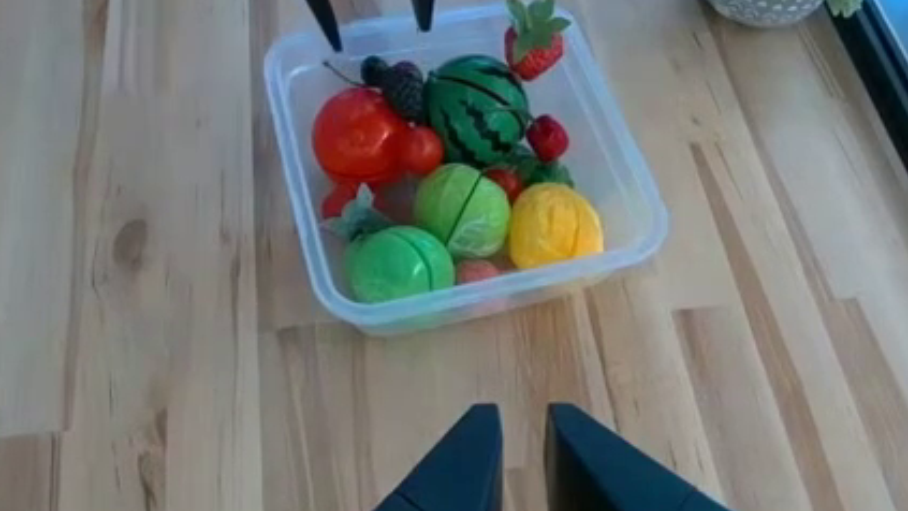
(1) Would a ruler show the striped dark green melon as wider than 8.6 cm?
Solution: no
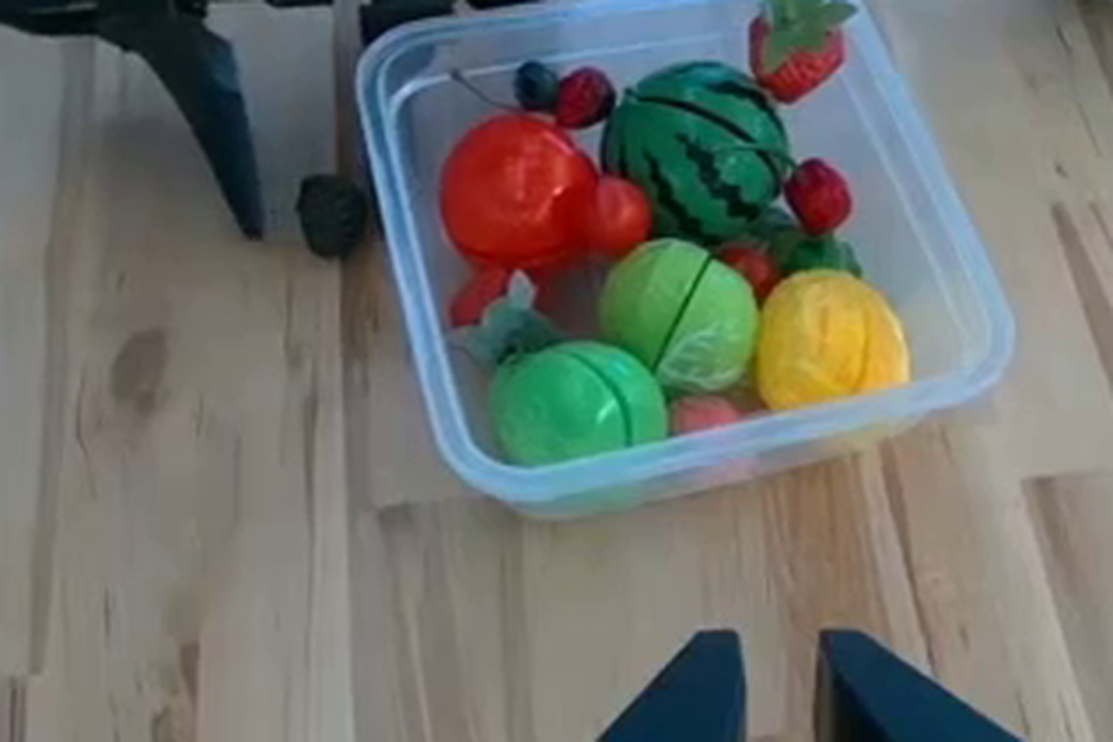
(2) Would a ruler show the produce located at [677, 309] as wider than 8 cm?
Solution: no
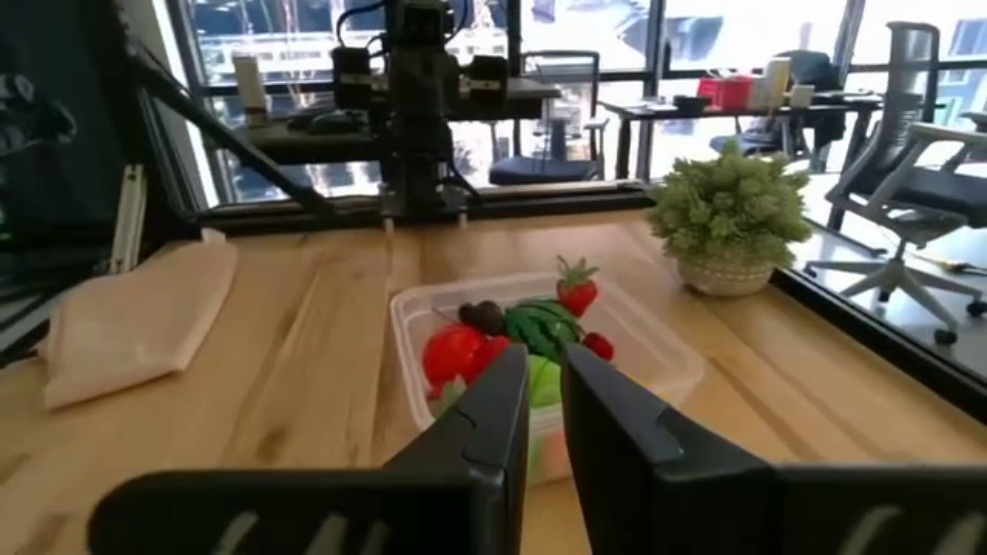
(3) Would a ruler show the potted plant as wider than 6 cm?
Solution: yes
